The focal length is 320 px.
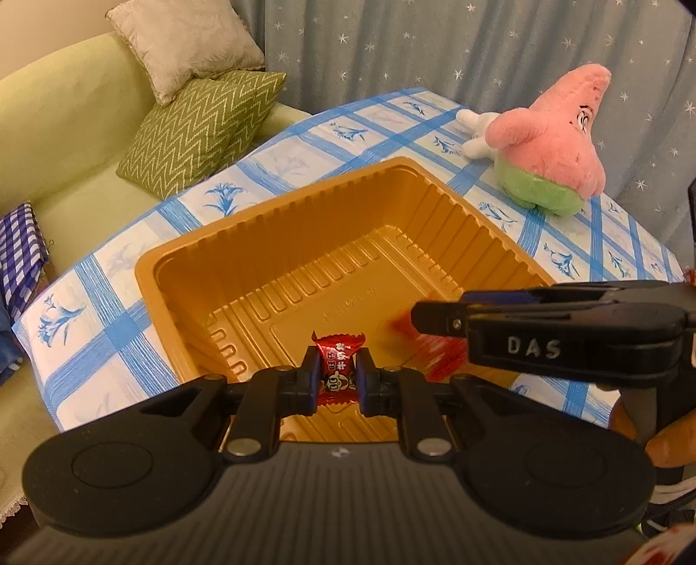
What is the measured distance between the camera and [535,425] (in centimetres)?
6.0

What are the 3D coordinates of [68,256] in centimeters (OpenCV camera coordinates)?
(-70.1, -5.0, 62.0)

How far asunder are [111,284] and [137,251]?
43 millimetres

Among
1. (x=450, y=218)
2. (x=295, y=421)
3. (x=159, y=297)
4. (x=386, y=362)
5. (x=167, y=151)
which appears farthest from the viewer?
(x=167, y=151)

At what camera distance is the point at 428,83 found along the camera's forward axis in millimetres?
699

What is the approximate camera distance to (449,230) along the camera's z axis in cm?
29.7

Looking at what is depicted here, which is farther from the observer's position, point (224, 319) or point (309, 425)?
point (224, 319)

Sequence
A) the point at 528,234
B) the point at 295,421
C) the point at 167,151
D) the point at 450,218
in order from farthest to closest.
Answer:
1. the point at 167,151
2. the point at 528,234
3. the point at 450,218
4. the point at 295,421

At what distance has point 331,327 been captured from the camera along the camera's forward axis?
0.849 ft

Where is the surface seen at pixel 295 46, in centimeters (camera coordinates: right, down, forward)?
(-14.5, -74.8, 86.3)

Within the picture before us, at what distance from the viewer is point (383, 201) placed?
1.046ft

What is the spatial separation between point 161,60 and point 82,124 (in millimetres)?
311

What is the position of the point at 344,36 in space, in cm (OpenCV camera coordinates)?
(1.3, -65.9, 71.8)

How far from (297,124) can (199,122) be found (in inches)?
16.81

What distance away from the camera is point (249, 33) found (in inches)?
34.81

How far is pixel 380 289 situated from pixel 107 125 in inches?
40.17

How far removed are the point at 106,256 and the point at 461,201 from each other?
0.353 metres

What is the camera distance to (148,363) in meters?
0.213

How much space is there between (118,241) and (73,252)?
1.913ft

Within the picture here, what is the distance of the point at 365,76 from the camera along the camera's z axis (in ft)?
2.604

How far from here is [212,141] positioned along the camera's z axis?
0.725 meters

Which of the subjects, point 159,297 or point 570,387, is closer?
point 159,297
